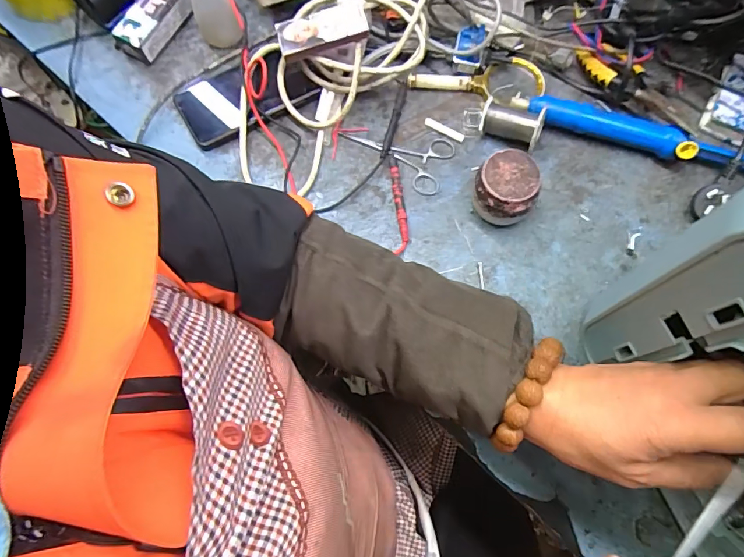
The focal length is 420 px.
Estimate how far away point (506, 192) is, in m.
0.39
